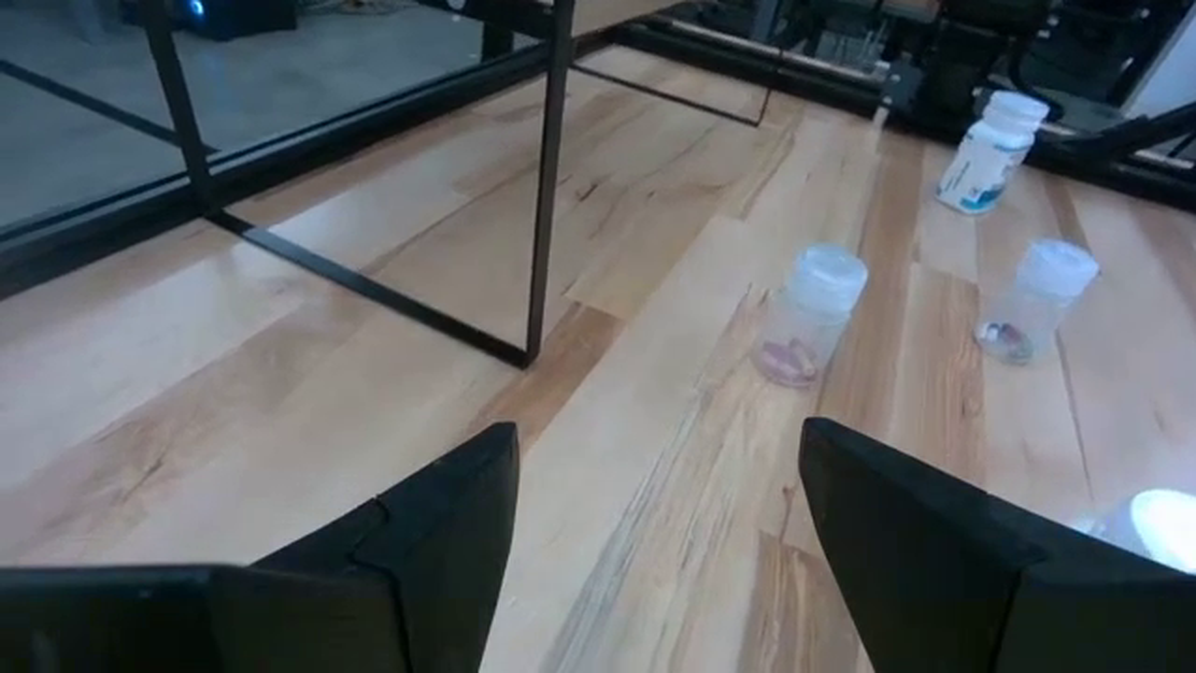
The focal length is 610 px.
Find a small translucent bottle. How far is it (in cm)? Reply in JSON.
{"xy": [811, 305], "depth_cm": 26.3}
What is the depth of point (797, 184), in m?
0.48
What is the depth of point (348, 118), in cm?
40.6
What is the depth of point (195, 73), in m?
2.48
